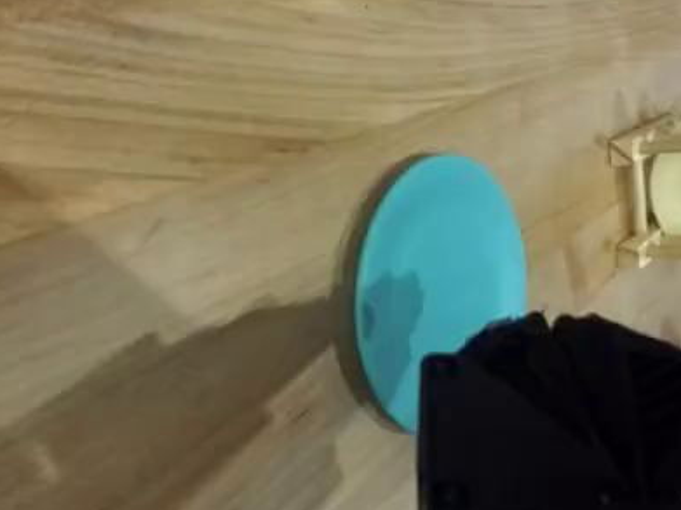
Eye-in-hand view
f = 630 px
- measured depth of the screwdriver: Not in frame.
- sensor-to-point x=117, y=441 distance: 16.8 centimetres.
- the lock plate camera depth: Lock plate not visible.
- point x=162, y=155/point x=526, y=185 closer to camera: Point x=162, y=155.
